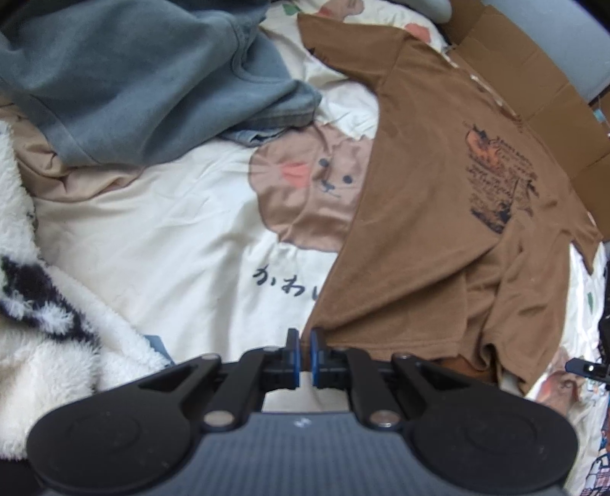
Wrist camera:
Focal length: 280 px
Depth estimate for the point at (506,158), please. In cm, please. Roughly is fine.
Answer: 40 centimeters
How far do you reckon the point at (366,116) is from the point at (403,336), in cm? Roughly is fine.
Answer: 28 centimeters
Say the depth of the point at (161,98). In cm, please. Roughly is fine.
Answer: 20 centimeters
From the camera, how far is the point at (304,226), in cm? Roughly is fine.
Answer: 27 centimeters
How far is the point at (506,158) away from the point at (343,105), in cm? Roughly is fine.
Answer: 34 centimeters
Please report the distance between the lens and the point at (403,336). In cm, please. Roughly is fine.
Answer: 25 centimeters
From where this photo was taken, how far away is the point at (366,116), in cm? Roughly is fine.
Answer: 34 centimeters
